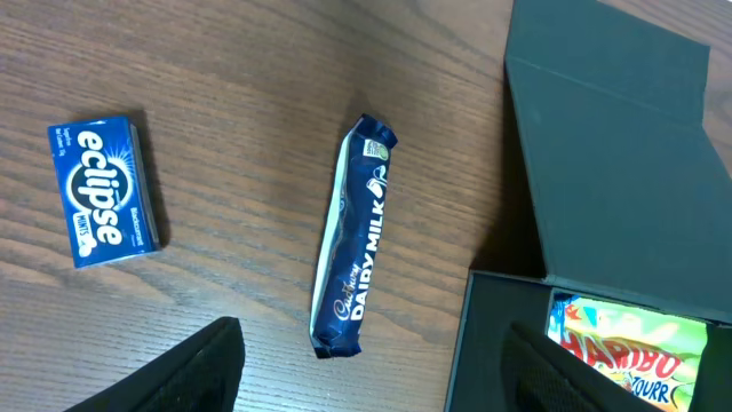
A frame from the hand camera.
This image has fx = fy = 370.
1. Judging from the image, how far is the blue Eclipse box @ (103,189) from the container @ (618,149)?
Around 13.0 inches
2. Determine the additional camera distance of the container @ (618,149) over the spot at pixel (32,126).
Around 2.3 inches
3. The Dairy Milk bar @ (357,234) from the spot at pixel (334,295), distance?
Around 1.5 inches
4. If you measured straight from the spot at pixel (240,306) to the spot at pixel (32,126) with a ruler, what would you get?
Around 6.2 inches
5. Now find how far the spot at pixel (663,299) is from the spot at pixel (693,261).
Around 2.0 inches
6. Kindly provide the distance between the spot at pixel (287,374) and the spot at pixel (400,125).
Around 7.1 inches
7. At what distance from the camera does the Dairy Milk bar @ (357,234) appear?
Around 8.8 inches
